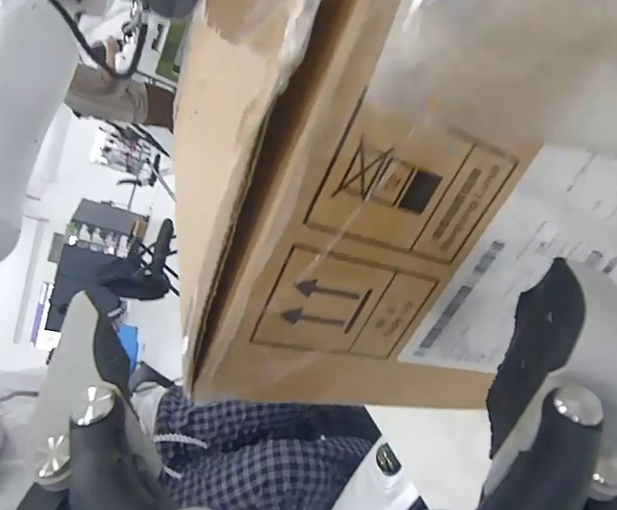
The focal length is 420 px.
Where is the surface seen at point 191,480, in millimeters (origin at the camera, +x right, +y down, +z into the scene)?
(-230, 432, 789)

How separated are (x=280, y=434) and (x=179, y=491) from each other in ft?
0.70

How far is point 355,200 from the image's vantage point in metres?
0.10

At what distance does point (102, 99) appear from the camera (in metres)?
2.62

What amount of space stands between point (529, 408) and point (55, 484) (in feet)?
0.29

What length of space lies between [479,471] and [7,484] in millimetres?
903

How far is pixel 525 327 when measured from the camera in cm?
9.1

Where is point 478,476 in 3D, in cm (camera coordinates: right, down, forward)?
(8.7, 11.6, 20.8)

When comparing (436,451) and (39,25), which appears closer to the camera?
(436,451)

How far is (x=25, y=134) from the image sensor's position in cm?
48.1

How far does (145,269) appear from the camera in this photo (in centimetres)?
297.6

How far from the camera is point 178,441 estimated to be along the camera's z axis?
0.86 metres

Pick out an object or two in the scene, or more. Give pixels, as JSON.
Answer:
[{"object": "box", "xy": [313, 171]}]

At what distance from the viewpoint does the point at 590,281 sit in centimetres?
8.4

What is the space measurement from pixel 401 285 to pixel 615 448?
63 millimetres

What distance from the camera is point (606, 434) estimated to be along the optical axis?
0.07 m

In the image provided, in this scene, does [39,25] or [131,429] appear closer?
[131,429]
